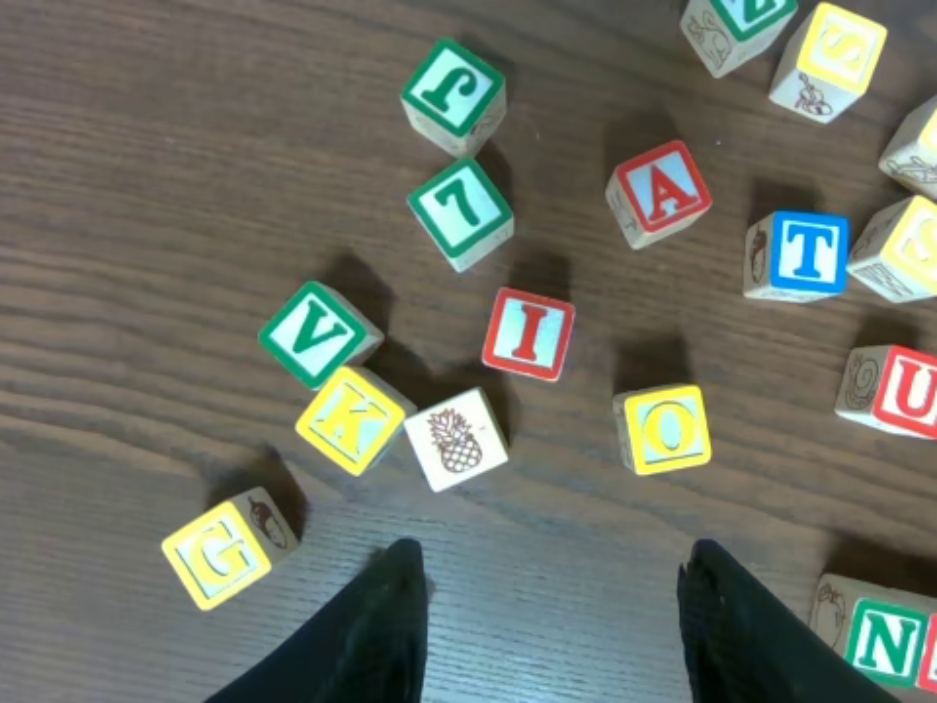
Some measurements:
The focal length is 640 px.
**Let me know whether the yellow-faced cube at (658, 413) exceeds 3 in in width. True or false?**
false

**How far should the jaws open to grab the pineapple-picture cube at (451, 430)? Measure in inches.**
1.2 in

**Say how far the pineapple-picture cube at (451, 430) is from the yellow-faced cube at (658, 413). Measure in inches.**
3.0 in

